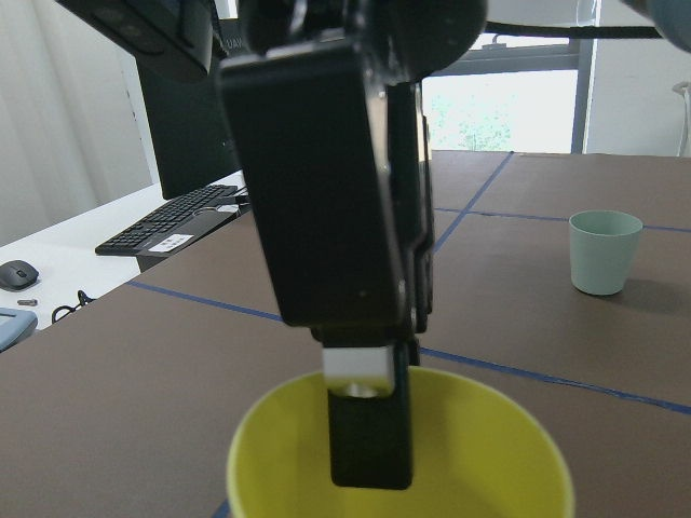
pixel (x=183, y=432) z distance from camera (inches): 18.1
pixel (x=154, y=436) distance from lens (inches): 18.1
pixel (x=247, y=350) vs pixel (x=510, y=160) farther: pixel (x=510, y=160)
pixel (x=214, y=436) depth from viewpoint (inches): 17.8
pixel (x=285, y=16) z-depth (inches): 5.1
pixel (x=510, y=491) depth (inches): 4.9
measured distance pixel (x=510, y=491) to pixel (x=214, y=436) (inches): 14.9
